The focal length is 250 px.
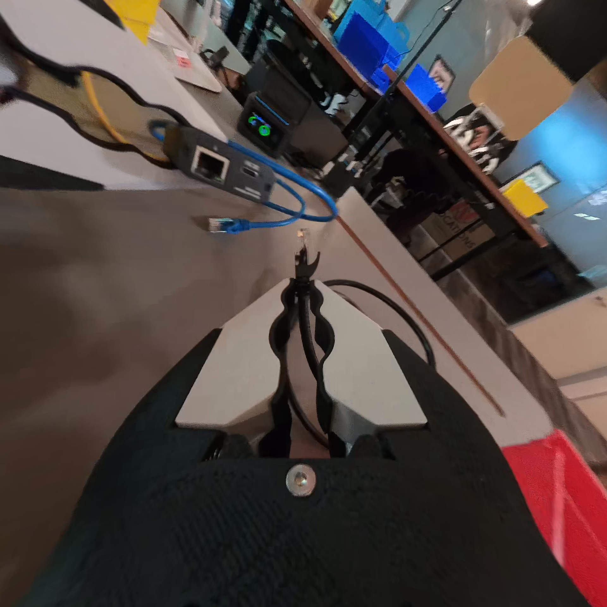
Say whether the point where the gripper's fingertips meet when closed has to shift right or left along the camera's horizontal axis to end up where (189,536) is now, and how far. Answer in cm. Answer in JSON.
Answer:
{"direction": "left", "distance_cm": 1.9}

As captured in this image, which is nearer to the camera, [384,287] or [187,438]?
[187,438]

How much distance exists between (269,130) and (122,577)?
1.478ft

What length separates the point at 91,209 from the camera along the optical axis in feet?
0.623

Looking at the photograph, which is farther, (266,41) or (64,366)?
(266,41)

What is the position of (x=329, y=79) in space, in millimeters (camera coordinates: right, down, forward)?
(150, -1306, 1487)

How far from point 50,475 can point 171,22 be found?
0.651 metres

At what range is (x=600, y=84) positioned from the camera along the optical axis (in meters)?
2.339

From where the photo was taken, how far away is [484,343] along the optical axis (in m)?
0.535

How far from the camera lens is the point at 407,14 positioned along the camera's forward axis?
276.2 centimetres

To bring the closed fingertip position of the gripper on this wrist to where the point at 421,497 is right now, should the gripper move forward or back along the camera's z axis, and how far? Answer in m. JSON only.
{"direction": "back", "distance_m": 0.106}

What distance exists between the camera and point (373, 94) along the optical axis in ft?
4.725

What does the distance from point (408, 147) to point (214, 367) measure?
1862 millimetres

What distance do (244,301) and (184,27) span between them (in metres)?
0.589

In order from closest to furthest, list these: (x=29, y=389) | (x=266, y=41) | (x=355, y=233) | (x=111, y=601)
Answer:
(x=111, y=601), (x=29, y=389), (x=355, y=233), (x=266, y=41)

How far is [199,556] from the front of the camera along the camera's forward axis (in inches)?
1.61

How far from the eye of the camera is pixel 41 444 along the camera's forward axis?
118mm

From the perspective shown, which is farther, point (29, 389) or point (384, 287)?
point (384, 287)

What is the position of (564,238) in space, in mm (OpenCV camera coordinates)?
(2924, -724, 2853)

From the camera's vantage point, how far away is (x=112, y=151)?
131mm

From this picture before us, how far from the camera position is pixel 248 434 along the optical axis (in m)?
0.068

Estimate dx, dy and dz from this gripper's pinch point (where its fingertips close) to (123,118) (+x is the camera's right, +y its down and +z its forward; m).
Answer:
(-0.182, -0.174, 0.105)

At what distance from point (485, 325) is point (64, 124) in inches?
141.95

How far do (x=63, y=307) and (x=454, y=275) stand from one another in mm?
3728

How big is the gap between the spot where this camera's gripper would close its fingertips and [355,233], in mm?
324

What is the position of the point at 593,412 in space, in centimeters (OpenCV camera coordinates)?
(375.7, 141.5, 329.9)

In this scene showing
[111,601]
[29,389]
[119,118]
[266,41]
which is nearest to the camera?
[111,601]
